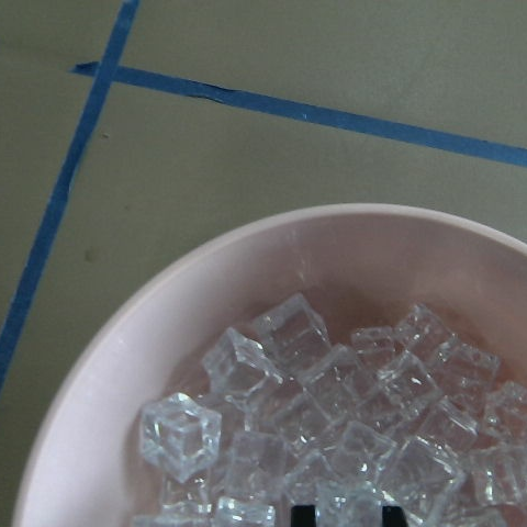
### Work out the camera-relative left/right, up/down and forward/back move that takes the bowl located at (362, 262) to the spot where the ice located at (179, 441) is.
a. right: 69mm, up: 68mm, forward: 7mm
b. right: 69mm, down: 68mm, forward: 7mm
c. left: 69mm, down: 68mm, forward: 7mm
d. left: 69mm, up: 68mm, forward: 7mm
c. left: 69mm, down: 68mm, forward: 7mm

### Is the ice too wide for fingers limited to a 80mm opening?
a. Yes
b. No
b. No

